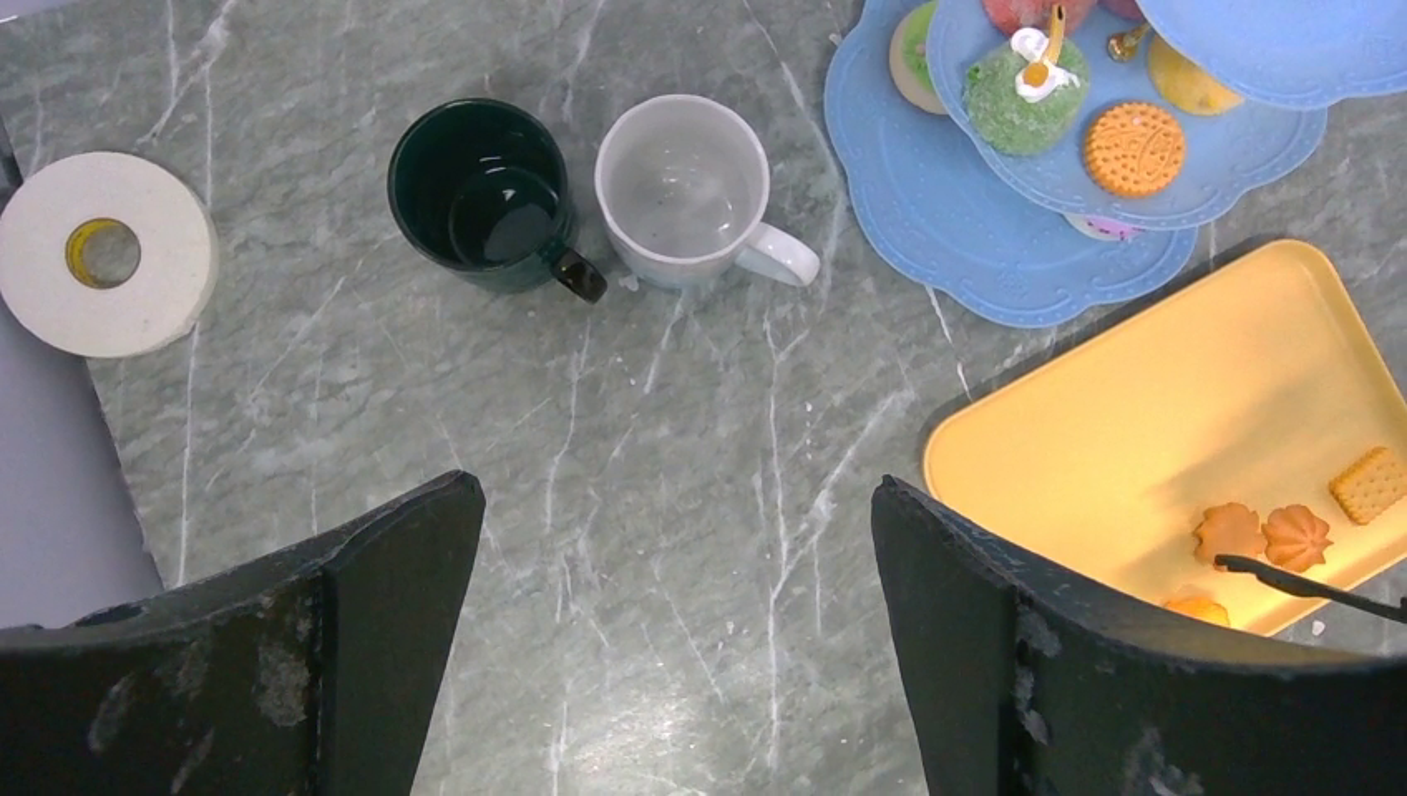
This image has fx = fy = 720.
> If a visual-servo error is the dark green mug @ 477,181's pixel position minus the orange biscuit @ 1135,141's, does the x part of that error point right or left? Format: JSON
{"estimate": "left"}
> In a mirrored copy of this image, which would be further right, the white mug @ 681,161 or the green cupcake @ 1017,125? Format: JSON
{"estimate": "the white mug"}
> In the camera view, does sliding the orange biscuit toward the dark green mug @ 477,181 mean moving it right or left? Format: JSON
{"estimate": "left"}
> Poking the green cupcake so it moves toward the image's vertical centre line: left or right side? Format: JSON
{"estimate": "right"}
